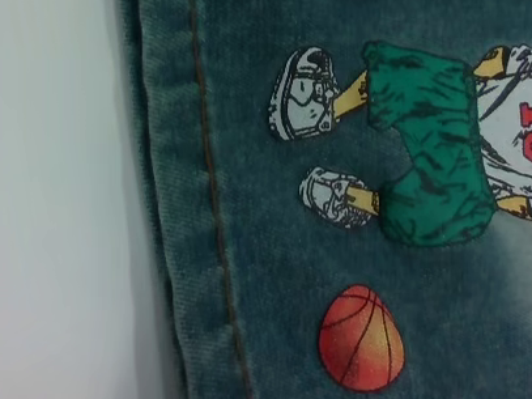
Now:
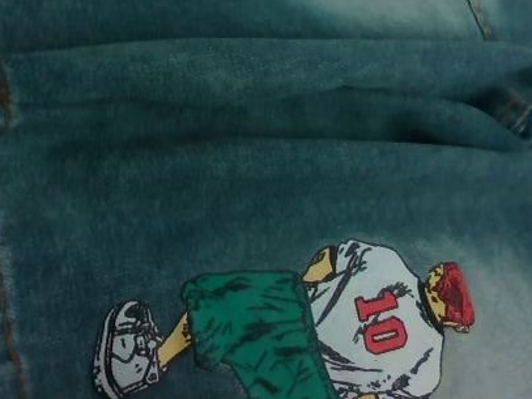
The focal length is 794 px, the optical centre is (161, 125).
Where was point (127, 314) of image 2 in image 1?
[309, 59]
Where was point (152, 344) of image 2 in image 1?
[329, 94]
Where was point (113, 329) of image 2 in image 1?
[294, 70]
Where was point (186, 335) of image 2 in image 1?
[362, 93]
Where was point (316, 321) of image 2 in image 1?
[481, 116]
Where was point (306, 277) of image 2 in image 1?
[477, 71]
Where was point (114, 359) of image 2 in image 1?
[291, 100]
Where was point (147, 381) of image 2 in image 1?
[319, 128]
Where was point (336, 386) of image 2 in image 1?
[490, 182]
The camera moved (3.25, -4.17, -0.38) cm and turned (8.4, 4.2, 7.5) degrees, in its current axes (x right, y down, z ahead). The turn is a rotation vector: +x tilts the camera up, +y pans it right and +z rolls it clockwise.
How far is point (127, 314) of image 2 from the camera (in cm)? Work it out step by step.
In image 1: (309, 59)
Lens distortion: small
Without the rotation = (309, 59) rotated by (-8.4, -4.2, -7.5) degrees = (247, 161)
Shift in y = 161 - 314 = -153 px
Pixels from centre = 161 - 125 = 36 px
Depth = (focal length * move down - pixels from centre * move ahead) / shift = (794 * (-4.17) - 36 * (-0.38)) / (-153) = (-3310.98 - (-13.68)) / (-153) = -3297.3 / (-153) = 21.6 cm
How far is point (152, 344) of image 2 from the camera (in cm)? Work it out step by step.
In image 1: (329, 94)
Lens distortion: small
Without the rotation = (329, 94) rotated by (-8.4, -4.2, -7.5) degrees = (272, 192)
Shift in y = 192 - 344 = -152 px
Pixels from centre = 192 - 125 = 67 px
Depth = (focal length * move down - pixels from centre * move ahead) / shift = (794 * (-4.17) - 67 * (-0.38)) / (-152) = (-3310.98 - (-25.46)) / (-152) = -3285.52 / (-152) = 21.6 cm
